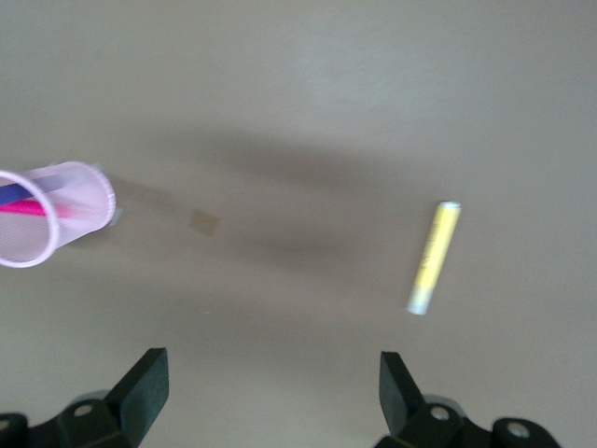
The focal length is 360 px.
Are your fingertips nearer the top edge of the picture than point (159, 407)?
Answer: yes
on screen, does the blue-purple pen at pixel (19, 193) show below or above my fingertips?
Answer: above
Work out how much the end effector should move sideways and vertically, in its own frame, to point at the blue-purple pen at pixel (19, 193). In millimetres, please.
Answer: 243 mm left, 69 mm up
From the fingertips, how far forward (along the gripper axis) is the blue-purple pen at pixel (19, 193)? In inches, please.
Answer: 6.7 in
